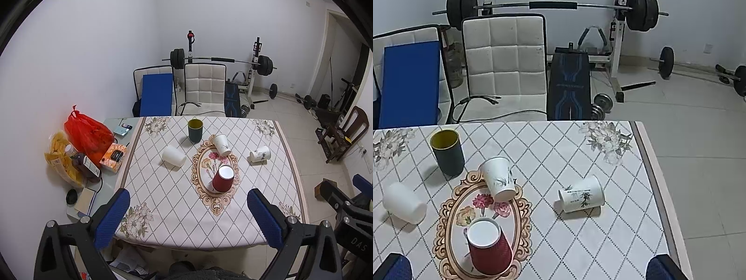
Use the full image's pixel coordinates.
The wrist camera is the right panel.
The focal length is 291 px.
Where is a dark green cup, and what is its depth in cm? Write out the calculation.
Pixel: (447, 151)
Edges: (440, 130), (456, 176)
Apparent span = √((456 - 440)² + (176 - 130)²) = 49 px
True span ≈ 12.6 cm
Depth = focal length · true span / apparent span = 291 · 12.6 / 49 = 74.8 cm
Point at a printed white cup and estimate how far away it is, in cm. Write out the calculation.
Pixel: (499, 177)
Edges: (492, 158), (506, 202)
Apparent span = √((506 - 492)² + (202 - 158)²) = 46 px
True span ≈ 11.0 cm
Depth = focal length · true span / apparent span = 291 · 11.0 / 46 = 69.6 cm
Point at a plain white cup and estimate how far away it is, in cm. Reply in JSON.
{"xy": [403, 203], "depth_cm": 63.1}
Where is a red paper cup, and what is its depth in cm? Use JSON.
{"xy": [488, 245], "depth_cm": 50.2}
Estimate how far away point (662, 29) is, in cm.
227.5
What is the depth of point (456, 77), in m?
2.300
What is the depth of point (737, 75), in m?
2.294
